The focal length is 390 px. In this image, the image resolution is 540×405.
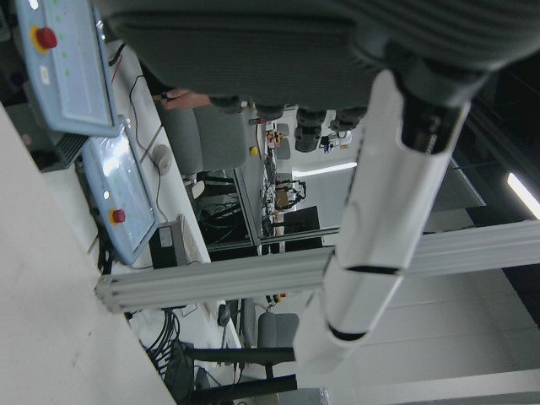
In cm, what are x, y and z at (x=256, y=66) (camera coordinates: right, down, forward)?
(-0.3, -2.5, 7.1)

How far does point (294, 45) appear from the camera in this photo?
0.218 ft

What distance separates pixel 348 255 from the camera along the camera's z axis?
0.145 metres

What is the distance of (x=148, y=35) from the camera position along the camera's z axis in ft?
0.219

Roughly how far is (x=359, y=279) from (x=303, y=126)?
0.087 metres

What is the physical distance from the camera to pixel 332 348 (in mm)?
218

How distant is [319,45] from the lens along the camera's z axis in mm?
66

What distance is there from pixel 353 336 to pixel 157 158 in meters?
0.872

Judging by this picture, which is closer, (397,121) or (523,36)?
(523,36)

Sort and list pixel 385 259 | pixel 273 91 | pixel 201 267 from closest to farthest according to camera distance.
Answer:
pixel 273 91 → pixel 385 259 → pixel 201 267

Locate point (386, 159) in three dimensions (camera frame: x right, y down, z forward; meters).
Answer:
(0.027, -0.010, 0.092)

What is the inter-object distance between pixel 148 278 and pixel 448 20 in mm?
638

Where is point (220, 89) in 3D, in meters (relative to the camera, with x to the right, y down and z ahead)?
(-0.010, -0.022, 0.077)

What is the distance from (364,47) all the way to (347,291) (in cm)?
11.8

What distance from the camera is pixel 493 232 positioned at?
549 millimetres

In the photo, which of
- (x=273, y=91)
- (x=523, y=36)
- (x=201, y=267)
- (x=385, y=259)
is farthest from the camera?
(x=201, y=267)

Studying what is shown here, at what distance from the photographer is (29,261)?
0.472 metres

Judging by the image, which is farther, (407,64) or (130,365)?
(130,365)

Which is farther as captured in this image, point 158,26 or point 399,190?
point 399,190

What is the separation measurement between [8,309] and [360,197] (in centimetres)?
46.3

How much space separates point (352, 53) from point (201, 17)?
26mm

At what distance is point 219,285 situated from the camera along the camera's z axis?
0.611m

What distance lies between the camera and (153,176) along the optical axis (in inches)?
37.19
